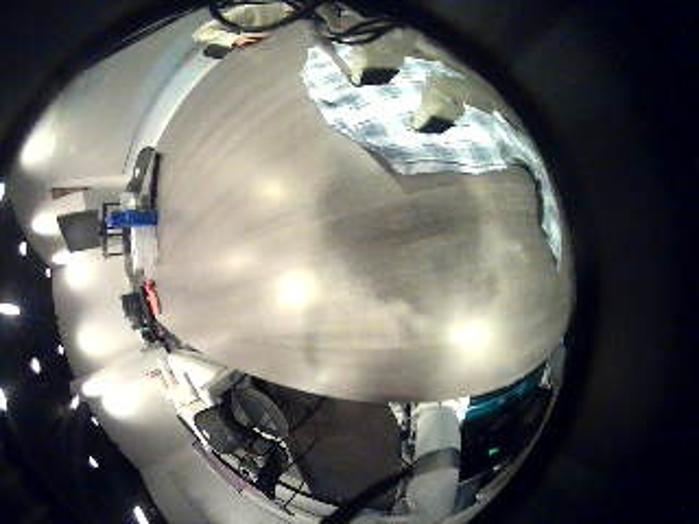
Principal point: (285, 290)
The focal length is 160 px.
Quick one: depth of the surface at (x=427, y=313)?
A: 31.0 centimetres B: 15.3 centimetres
B
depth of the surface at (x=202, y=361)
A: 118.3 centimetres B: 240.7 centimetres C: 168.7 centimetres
C
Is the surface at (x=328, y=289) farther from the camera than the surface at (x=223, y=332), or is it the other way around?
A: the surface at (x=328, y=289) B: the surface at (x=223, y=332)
B
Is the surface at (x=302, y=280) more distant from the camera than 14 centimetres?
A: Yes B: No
A
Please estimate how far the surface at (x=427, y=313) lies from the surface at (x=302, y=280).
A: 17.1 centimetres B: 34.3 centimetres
A
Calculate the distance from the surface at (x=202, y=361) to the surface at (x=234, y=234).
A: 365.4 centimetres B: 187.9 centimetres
B
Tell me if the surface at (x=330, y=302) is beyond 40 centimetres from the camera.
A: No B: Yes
A
